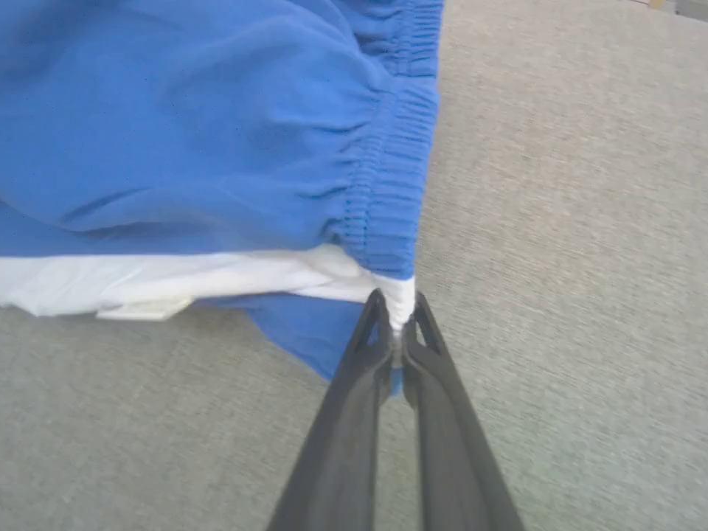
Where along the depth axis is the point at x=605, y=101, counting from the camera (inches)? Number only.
7.2
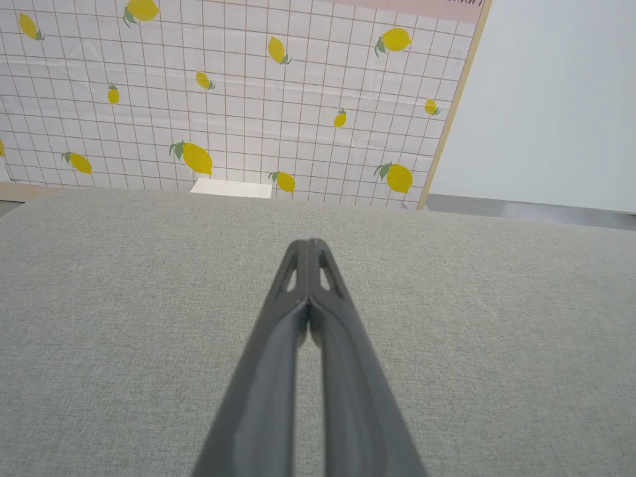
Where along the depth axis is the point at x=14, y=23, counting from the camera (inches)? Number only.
25.7
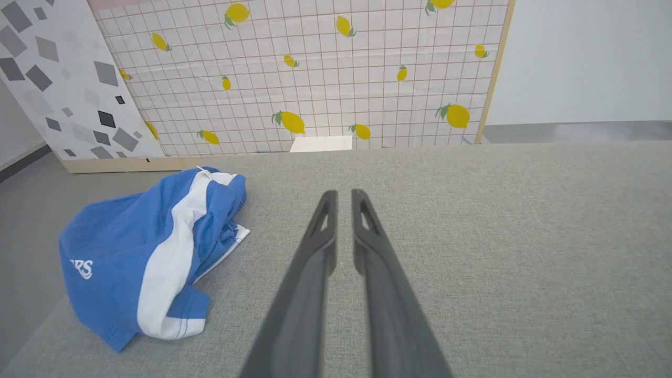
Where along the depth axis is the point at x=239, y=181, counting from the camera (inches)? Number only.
13.1
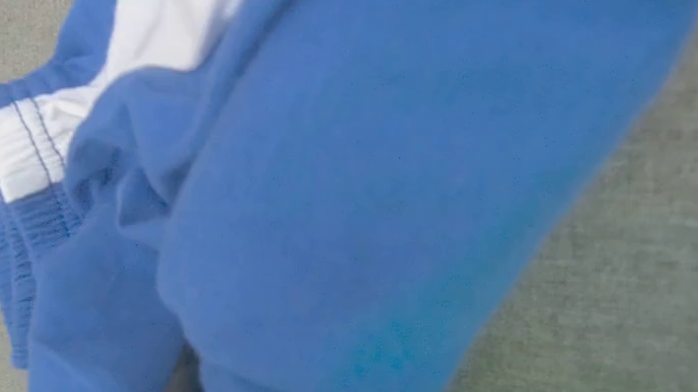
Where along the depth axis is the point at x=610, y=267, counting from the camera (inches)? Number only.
4.7
